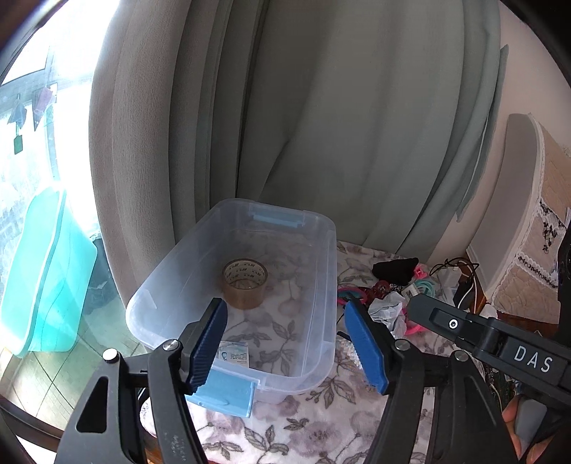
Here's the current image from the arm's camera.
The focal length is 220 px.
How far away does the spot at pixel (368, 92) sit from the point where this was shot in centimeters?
about 34.2 centimeters
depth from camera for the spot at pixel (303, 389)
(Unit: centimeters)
about 14.7 centimeters
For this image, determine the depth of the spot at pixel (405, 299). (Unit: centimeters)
about 40.5 centimeters
